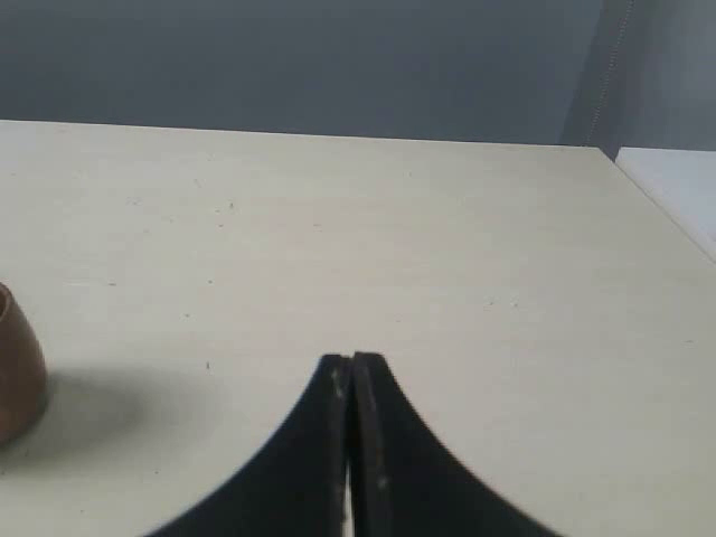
Depth comparison of the spot at pixel (75,473) and the spot at pixel (608,374): the farther is the spot at pixel (608,374).
Depth comparison of the spot at pixel (216,338) and the spot at pixel (450,212): the farther is the spot at pixel (450,212).
Depth comparison of the spot at pixel (457,31) and the spot at pixel (581,511): the farther is the spot at pixel (457,31).
The camera is separated from the spot at pixel (94,112) by 87.7 cm.
Between the spot at pixel (457,31) and the spot at pixel (608,374), the distance is 65.6 cm.
The distance separating the spot at pixel (94,112) and the spot at pixel (75,473) is roughly 72.2 cm.
